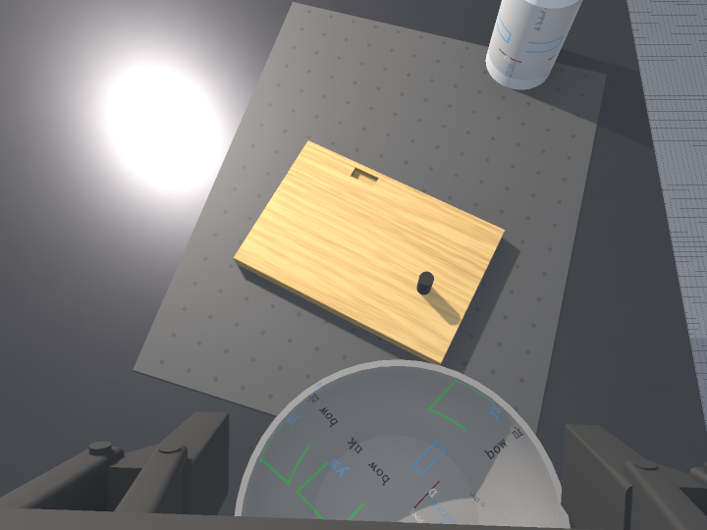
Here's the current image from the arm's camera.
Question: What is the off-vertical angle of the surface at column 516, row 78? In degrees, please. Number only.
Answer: 1

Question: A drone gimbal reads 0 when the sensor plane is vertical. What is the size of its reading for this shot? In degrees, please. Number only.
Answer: 70

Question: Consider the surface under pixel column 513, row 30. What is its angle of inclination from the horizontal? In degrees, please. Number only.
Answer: 90

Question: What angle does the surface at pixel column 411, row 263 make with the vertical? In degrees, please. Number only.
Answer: 90

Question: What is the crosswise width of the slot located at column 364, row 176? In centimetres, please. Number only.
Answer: 1

